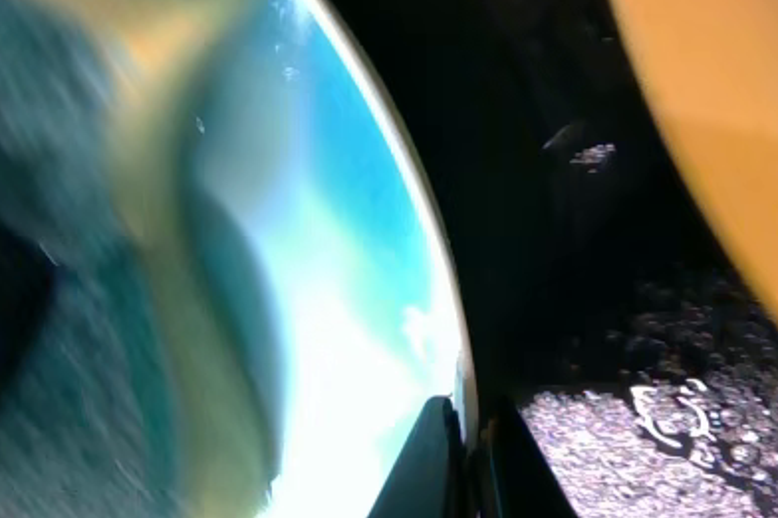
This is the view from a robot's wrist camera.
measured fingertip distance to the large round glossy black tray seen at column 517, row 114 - 4.9 centimeters
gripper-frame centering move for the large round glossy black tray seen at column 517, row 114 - right: 0.9 centimeters, up: 4.6 centimeters
